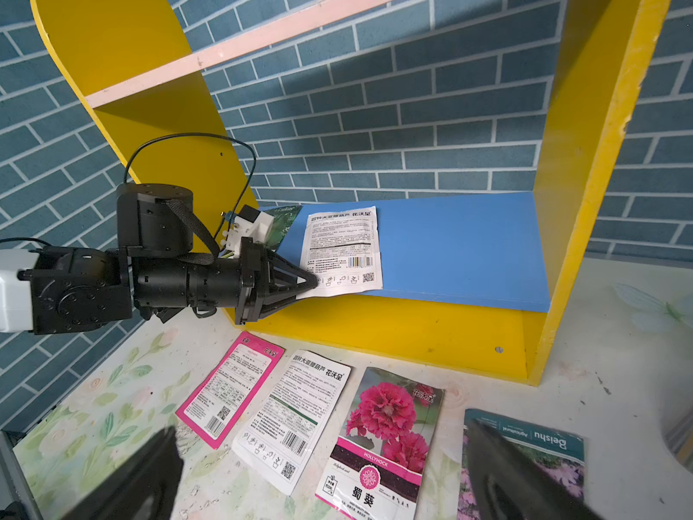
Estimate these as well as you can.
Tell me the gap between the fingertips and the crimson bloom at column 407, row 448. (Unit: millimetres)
Approximately 329 mm.
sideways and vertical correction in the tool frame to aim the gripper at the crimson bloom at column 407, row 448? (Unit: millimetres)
Right 113 mm, then down 258 mm.
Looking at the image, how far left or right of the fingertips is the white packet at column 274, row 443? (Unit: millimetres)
Left 59 mm.
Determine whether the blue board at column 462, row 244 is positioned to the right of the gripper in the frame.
Yes.
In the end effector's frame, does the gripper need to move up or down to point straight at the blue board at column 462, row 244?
Down.
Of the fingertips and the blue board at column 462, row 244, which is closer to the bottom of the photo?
The fingertips.
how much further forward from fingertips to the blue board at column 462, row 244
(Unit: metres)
Approximately 0.29 m.
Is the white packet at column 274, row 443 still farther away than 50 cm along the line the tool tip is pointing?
No.
